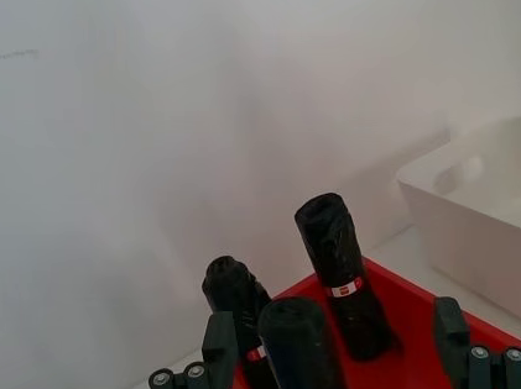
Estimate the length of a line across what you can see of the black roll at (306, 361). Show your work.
Actual size ≈ 3.9 cm
Edges: (273, 372), (335, 352)
Apparent size = √((335 − 273)² + (372 − 352)²) = 65 px
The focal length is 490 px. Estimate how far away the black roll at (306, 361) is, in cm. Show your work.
Depth = focal length × actual size ÷ apparent size = 490 × 3.9 ÷ 65 = 29.4 cm
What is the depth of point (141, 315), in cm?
51.2
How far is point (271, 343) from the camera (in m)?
0.282
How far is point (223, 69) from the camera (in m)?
0.505
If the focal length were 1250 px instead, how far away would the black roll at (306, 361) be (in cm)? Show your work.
Depth = focal length × actual size ÷ apparent size = 1250 × 3.9 ÷ 65 = 75.0 cm
